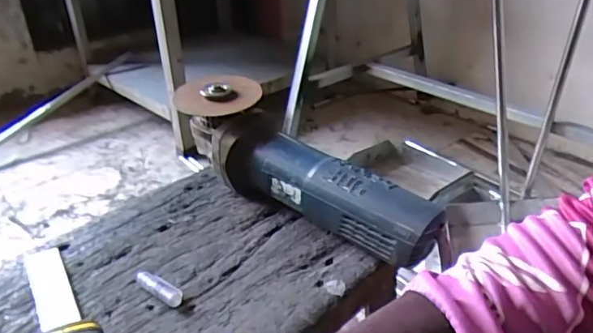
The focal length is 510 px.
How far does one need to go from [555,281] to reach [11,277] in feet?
1.320

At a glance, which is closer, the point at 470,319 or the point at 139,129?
the point at 470,319

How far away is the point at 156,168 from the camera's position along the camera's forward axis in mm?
1395

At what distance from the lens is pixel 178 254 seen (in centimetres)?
44.1

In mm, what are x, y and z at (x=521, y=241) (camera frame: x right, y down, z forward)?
(138, 46, 309)

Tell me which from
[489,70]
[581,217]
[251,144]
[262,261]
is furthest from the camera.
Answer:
[489,70]

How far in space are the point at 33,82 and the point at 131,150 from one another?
2.056 ft

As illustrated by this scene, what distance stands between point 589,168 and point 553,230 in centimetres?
114.1

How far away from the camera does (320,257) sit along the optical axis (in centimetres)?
43.6

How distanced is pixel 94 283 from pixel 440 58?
1.473 meters

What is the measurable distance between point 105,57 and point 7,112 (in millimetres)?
443

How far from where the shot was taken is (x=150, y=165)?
55.45 inches

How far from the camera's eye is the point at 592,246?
0.973ft

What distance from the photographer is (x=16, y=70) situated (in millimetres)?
1792

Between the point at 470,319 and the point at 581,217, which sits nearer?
the point at 470,319

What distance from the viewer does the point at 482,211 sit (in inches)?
41.56

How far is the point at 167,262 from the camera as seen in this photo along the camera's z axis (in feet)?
1.417

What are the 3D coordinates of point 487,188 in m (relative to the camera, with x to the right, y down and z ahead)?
(0.446, 0.051, 1.181)

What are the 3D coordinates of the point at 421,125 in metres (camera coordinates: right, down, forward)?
(0.394, -0.128, 1.594)

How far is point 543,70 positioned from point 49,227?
1242 millimetres

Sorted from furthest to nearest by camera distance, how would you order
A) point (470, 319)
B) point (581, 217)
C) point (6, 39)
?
1. point (6, 39)
2. point (581, 217)
3. point (470, 319)

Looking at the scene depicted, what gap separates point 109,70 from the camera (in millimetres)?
1696

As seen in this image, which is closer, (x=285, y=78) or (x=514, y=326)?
(x=514, y=326)
